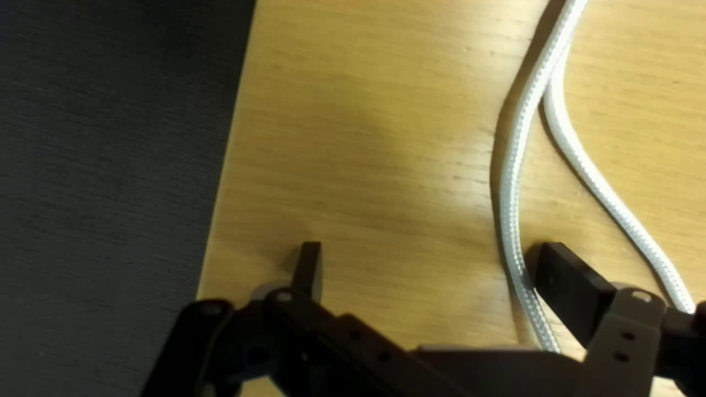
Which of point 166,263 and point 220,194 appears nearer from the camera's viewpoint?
point 220,194

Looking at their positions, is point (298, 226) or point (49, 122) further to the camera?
point (49, 122)

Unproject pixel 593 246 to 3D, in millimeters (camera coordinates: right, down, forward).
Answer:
(93, 18, 158)

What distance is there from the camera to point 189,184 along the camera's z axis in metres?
1.217

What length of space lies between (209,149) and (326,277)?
3.672ft

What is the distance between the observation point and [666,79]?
5.71 inches

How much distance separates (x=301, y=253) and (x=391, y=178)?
45mm

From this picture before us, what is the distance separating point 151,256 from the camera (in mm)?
1275

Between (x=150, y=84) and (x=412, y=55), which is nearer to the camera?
(x=412, y=55)

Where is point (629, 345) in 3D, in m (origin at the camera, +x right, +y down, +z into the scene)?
(0.060, 0.032, 0.088)

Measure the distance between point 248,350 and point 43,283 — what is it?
155.5 centimetres

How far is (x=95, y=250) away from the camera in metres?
1.273

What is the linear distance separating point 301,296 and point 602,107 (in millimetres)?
127

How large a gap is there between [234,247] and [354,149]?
0.208 feet

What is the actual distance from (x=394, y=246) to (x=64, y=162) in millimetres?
1378

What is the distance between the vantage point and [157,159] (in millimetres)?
1201

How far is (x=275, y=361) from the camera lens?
115 mm

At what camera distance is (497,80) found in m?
0.148

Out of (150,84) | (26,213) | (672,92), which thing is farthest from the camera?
(26,213)

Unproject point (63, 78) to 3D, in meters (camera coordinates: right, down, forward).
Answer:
(-0.828, -0.348, 1.151)

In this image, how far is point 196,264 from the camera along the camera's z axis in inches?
50.37

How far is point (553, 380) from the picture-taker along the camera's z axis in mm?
86

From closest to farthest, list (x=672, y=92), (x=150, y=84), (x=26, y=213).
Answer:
(x=672, y=92) → (x=150, y=84) → (x=26, y=213)
